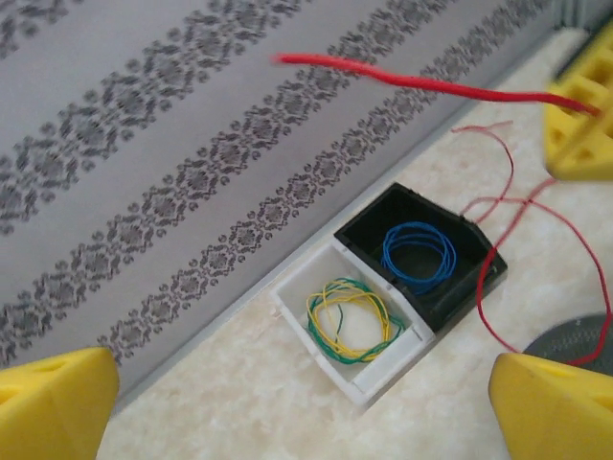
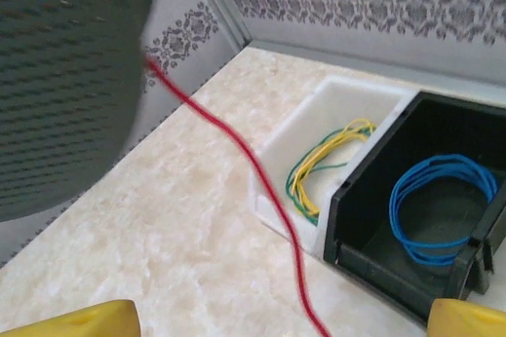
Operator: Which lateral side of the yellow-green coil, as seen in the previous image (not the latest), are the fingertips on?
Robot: left
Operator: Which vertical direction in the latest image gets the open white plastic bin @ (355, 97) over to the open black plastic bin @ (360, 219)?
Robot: down
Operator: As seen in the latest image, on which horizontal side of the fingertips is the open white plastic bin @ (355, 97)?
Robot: right
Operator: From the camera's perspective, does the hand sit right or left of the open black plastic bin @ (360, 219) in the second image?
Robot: left
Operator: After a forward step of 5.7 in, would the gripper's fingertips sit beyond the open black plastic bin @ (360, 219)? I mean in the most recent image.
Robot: no
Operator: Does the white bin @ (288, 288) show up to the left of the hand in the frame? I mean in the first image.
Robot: yes
